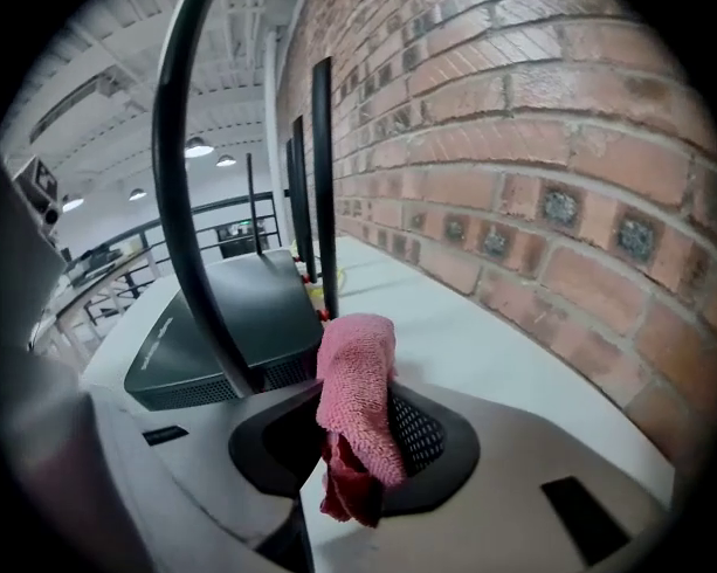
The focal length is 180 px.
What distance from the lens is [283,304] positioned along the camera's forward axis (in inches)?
6.18

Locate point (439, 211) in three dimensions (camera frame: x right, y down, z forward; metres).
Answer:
(0.124, -0.117, 0.247)

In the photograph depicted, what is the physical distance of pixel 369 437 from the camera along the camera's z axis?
5.5cm

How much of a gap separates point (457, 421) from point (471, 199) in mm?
245

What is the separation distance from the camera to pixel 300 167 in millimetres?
167

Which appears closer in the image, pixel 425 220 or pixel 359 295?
pixel 359 295

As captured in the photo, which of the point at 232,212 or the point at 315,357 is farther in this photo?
the point at 232,212

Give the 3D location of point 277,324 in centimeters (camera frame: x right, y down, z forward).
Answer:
(-6.5, 3.0, 13.3)

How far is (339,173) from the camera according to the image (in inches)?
20.89

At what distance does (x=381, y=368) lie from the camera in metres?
0.089

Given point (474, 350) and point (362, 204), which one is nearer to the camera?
point (474, 350)

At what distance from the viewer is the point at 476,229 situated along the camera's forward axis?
20.1 cm

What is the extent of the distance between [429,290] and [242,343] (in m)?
0.244

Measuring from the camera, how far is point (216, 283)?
0.197 meters

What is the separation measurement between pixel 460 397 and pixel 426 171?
0.301 metres

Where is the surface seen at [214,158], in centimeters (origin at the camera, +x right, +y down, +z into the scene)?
(-360.6, -323.1, 311.1)

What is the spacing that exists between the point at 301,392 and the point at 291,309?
8.3 cm

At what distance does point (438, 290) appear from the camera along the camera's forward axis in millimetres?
257

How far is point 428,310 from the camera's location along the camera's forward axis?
0.217 metres

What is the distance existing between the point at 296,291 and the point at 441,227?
0.229 m

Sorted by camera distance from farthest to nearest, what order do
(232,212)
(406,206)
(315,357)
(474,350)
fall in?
(232,212) > (406,206) > (474,350) > (315,357)

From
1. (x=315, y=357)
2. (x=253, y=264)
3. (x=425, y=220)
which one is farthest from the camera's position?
(x=425, y=220)

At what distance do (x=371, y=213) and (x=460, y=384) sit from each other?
40.3 cm
